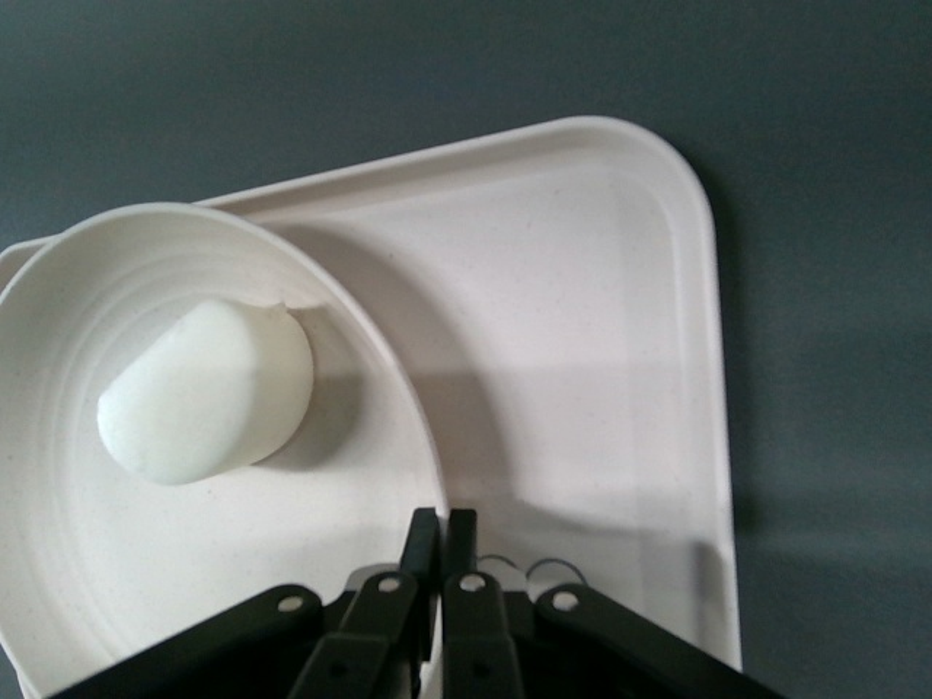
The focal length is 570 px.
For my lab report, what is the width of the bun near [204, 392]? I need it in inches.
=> 2.4 in.
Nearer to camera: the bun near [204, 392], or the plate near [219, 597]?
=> The bun.
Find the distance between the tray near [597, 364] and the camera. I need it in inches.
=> 6.0 in.
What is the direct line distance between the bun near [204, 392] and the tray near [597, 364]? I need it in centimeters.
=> 10.6 cm.
